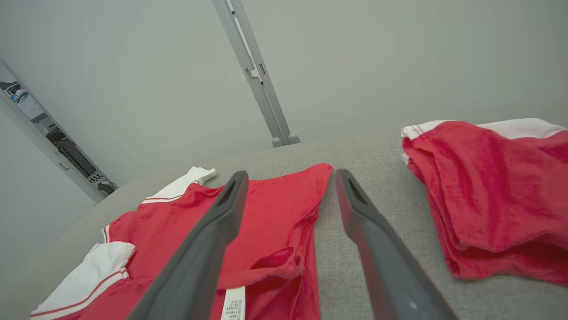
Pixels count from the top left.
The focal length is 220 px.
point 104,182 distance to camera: 118.2 cm.
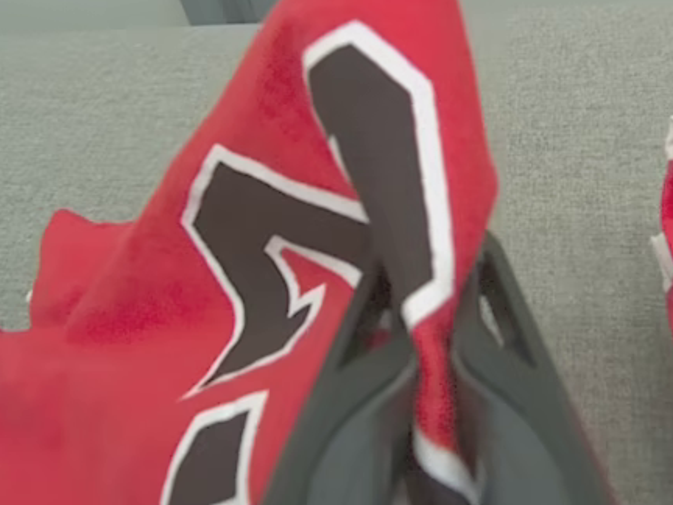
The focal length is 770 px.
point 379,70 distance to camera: 9.4 cm.
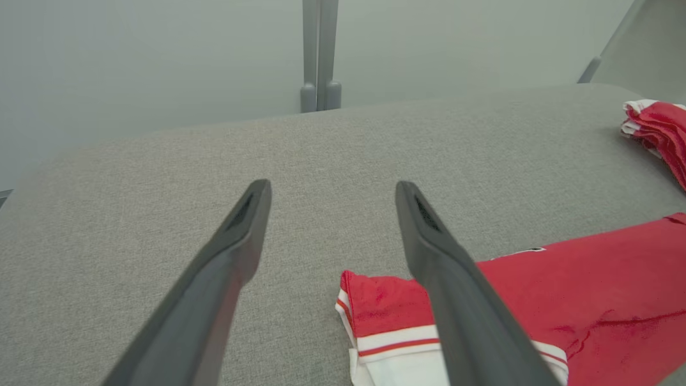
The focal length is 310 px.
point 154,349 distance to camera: 5.5 cm.
